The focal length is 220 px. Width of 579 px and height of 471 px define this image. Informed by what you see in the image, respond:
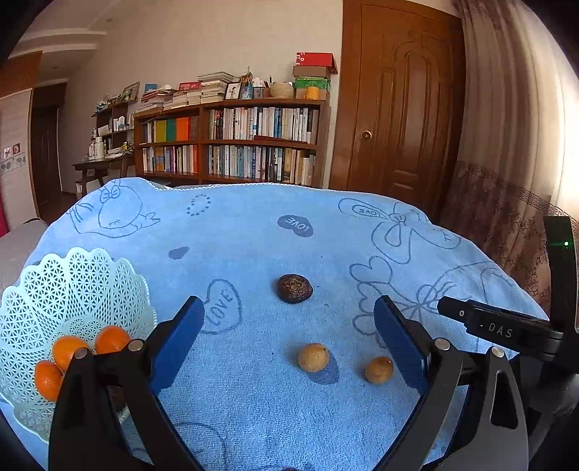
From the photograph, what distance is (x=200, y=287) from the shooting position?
25.1cm

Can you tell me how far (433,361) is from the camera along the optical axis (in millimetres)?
60

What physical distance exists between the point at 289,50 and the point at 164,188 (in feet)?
4.260

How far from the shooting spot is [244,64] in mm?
1198

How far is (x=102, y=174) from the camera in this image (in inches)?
85.01

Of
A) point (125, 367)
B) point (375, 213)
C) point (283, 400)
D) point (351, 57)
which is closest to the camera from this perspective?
point (125, 367)

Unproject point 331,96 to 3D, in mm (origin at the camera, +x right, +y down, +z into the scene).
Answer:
(288, -919, 1223)

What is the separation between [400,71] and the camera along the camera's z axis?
3.293 ft

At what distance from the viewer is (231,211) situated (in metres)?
0.440

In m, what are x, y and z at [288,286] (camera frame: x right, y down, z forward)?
(0.002, 0.056, 0.248)

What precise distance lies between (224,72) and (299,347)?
1.576 meters

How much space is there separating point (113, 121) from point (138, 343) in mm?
2710

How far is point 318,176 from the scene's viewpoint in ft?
4.346

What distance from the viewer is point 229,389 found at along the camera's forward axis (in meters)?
0.150

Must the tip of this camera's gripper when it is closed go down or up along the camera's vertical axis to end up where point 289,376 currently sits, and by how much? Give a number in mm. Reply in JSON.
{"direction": "down", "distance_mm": 87}

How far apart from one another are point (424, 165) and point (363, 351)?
144.0 centimetres

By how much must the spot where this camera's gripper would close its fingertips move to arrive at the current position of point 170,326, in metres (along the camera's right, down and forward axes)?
(-0.050, 0.003, -0.049)

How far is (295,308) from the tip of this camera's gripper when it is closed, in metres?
0.121

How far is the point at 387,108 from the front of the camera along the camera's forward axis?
45.22 inches

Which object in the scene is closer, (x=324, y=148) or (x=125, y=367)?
(x=125, y=367)

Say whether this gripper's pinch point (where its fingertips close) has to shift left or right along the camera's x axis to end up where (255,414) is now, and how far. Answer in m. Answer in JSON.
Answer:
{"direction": "left", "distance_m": 0.024}

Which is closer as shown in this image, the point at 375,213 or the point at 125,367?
the point at 125,367

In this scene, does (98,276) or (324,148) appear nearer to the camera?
(98,276)

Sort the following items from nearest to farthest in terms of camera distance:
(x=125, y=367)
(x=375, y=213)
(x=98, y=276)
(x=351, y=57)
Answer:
1. (x=125, y=367)
2. (x=98, y=276)
3. (x=375, y=213)
4. (x=351, y=57)

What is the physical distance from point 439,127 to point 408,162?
1.151 feet

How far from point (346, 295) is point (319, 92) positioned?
1201 millimetres

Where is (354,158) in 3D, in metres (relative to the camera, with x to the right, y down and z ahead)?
(0.445, -0.516, 1.356)
